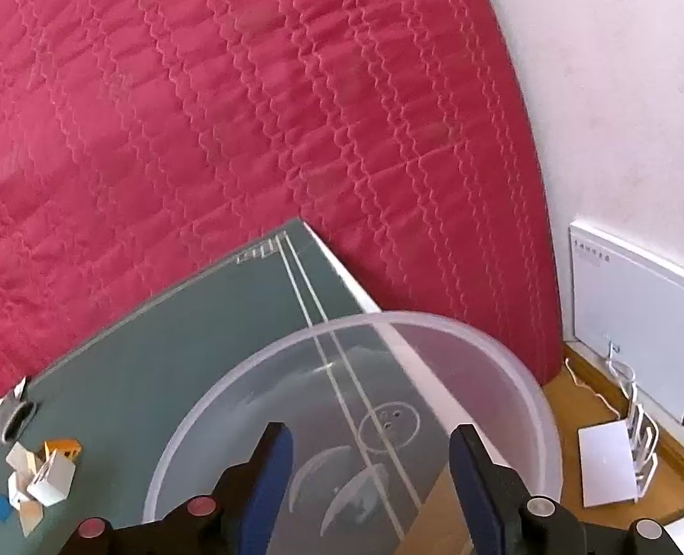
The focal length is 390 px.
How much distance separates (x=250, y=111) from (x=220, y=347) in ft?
1.28

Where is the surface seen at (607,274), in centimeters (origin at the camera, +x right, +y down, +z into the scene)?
(54.5, -2.3, 66.6)

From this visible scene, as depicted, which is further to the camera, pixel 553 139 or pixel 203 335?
pixel 553 139

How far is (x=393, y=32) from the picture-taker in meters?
0.57

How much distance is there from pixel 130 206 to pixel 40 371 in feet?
1.28

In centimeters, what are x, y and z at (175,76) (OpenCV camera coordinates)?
(-26.6, -32.9, 51.7)

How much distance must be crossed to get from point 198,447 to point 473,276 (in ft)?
2.17

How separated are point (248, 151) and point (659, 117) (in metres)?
0.65

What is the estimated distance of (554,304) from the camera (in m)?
0.87

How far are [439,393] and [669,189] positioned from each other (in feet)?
1.85

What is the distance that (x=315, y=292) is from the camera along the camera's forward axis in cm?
39.3

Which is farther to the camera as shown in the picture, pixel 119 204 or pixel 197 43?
pixel 119 204

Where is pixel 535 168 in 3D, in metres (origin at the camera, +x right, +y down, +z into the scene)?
(0.404, -0.246, 0.728)

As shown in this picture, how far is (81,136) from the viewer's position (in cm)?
49.9

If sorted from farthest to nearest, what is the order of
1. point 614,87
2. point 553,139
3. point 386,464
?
point 553,139 > point 614,87 > point 386,464

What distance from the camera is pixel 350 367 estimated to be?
26.9cm

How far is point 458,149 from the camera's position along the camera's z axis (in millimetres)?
669

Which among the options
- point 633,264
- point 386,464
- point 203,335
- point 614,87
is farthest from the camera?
point 633,264

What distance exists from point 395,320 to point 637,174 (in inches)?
22.53

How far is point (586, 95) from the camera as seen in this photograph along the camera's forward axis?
20.90 inches

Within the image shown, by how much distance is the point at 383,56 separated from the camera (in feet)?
1.91

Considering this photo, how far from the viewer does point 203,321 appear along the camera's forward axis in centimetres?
44.5
